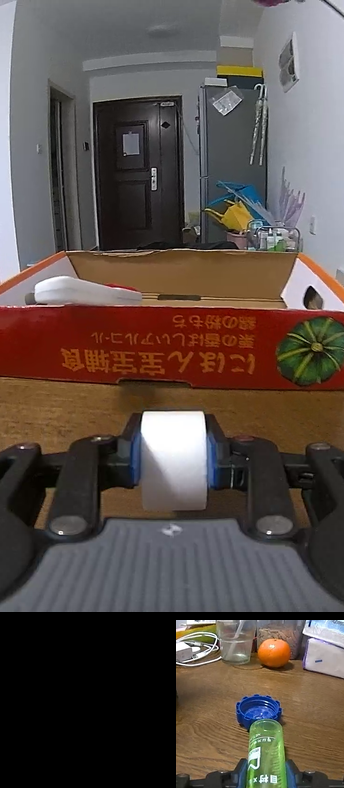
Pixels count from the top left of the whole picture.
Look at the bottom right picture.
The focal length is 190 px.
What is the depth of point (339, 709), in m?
0.267
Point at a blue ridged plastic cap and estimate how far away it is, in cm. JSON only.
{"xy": [259, 711], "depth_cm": 22.9}
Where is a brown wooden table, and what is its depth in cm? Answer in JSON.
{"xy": [332, 710], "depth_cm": 26.4}
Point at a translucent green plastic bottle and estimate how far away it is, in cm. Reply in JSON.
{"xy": [266, 771], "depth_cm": 12.8}
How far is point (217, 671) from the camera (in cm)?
34.4
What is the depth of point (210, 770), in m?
0.170
